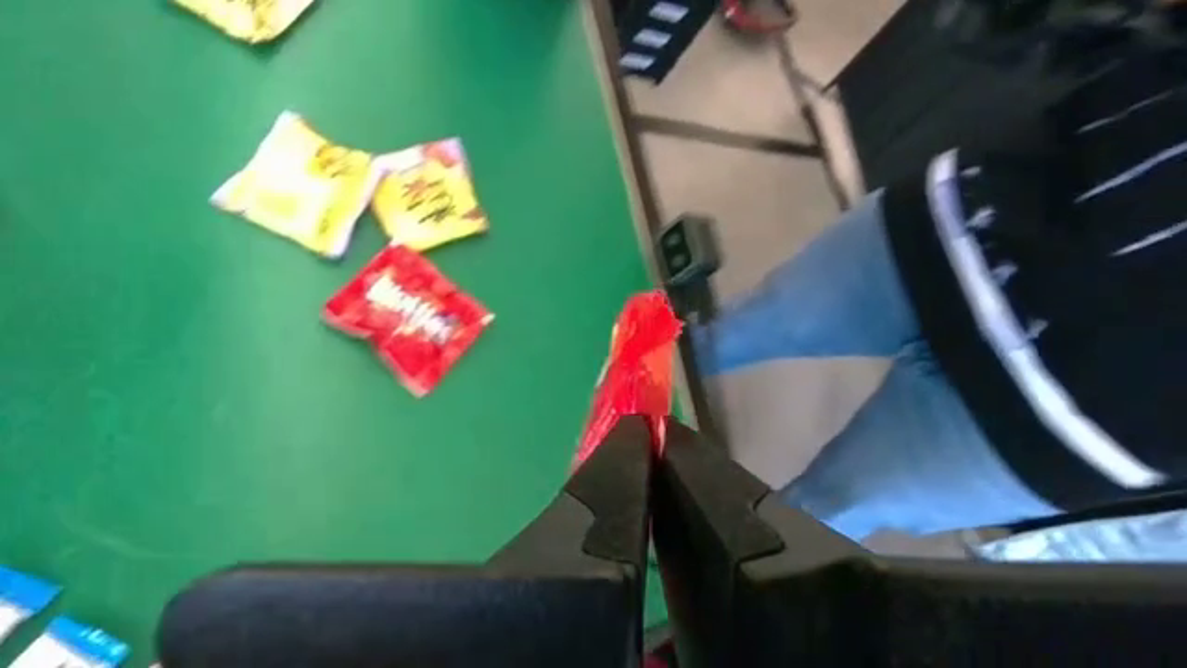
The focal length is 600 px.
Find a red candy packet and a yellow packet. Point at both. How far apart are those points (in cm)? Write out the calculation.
Red candy packet: pixel (401, 307), depth ≈ 38.4 cm
Yellow packet: pixel (303, 188), depth ≈ 38.3 cm
Offset in the image plane ≈ 9.9 cm
Depth offset = 38.4 − 38.3 = 0.1 cm
Straight-line distance = √(offset in the image plane² + depth offset²) = √(9.9² + 0.1²) = 9.9 cm
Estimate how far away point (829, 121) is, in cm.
228.4
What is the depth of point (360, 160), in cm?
40.0
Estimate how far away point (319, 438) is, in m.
0.341
